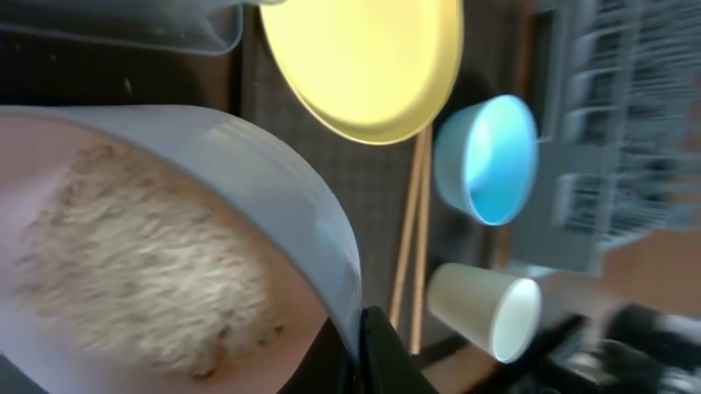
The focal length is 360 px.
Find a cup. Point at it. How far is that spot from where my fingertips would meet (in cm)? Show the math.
Where the fingertips would meet: at (349, 323), depth ≈ 9.5 cm
Cup: at (485, 301), depth ≈ 30.5 cm
Forward = object depth - fingertip depth = 30.5 - 9.5 = 21.0 cm
Right of the fingertips ≈ 11.5 cm
Down from the fingertips ≈ 5.6 cm
Total distance = √(forward² + right² + down²) = √(21.0² + 11.5² + 5.6²) = 24.6 cm
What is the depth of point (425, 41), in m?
0.305
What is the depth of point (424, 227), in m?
0.341
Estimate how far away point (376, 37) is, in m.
0.276
